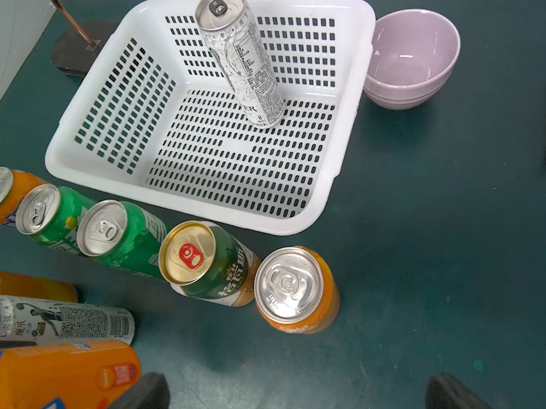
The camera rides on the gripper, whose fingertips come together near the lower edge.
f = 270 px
| the silver can at [225, 17] lateral offset from jaws (centimeters) | left by 7 |
| the green can at [120, 234] offset from the jaw tips along pointing direction (centimeters) | 17 |
| the orange can at [295, 287] depth value (centimeters) | 21 |
| the green can at [120, 234] lateral side relative to the gripper | left |
| the silver can at [225, 17] distance along gripper axis (centimeters) | 27 |
